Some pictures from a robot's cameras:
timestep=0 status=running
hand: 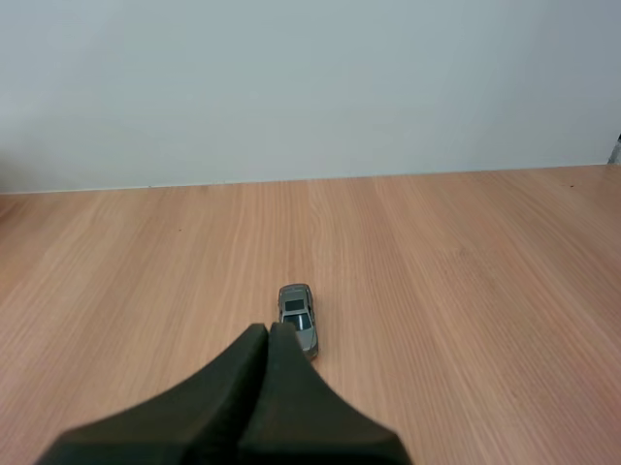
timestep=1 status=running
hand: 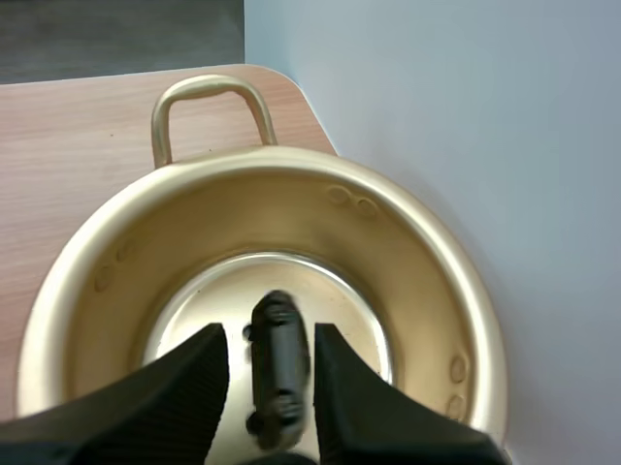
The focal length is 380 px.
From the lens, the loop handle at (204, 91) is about 175 millimetres away.
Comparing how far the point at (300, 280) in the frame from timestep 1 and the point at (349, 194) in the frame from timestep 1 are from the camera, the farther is the point at (300, 280) in the frame from timestep 1.
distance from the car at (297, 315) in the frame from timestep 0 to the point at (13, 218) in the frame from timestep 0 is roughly 377 millimetres
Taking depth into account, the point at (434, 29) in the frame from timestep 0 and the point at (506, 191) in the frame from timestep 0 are 203 millimetres apart.
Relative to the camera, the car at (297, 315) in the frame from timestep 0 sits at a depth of 270 millimetres.
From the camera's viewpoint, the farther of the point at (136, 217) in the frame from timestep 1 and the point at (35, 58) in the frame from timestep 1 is the point at (35, 58) in the frame from timestep 1.
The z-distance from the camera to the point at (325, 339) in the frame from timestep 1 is 101 millimetres.
